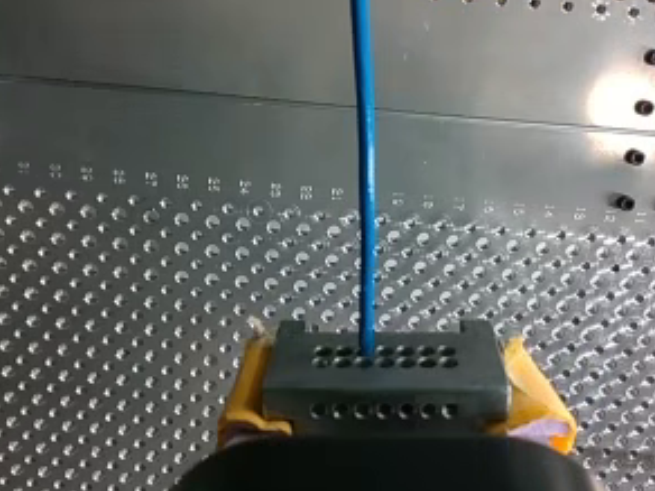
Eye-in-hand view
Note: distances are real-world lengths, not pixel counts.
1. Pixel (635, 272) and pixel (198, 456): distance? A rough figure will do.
approx. 34 cm
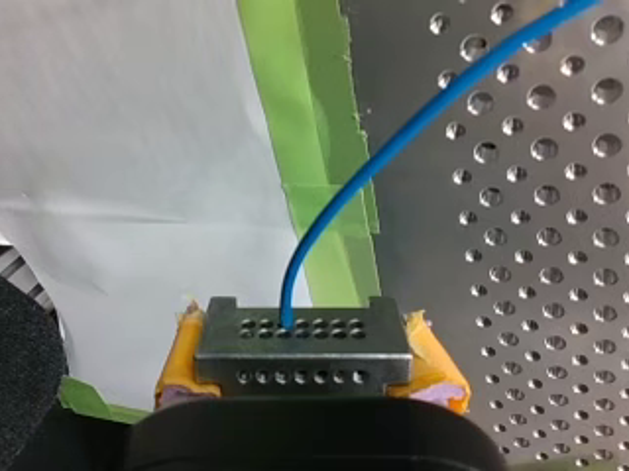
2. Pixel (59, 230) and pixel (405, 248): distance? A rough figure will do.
approx. 25 cm
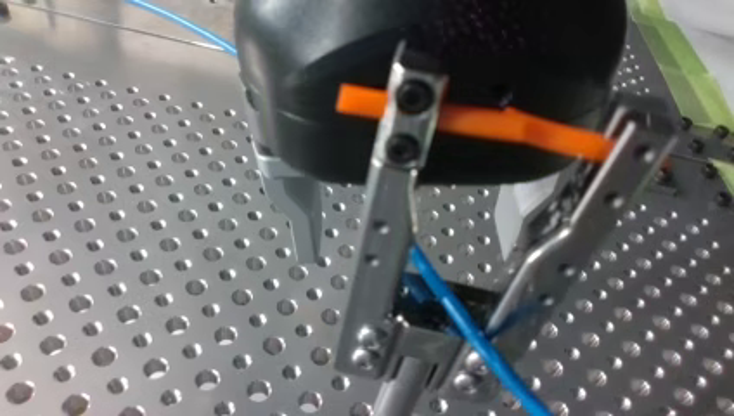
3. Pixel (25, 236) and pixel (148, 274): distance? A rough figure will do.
approx. 6 cm
